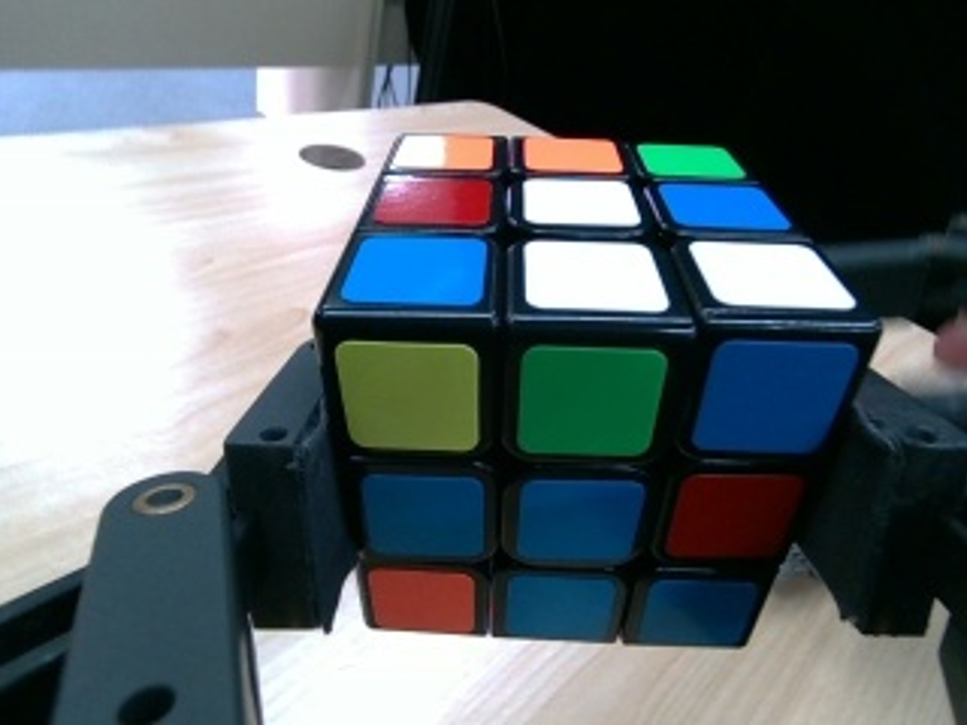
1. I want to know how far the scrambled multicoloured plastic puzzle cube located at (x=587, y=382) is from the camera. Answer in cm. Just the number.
7.3
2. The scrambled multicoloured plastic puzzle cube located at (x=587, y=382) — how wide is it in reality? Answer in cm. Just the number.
5.9
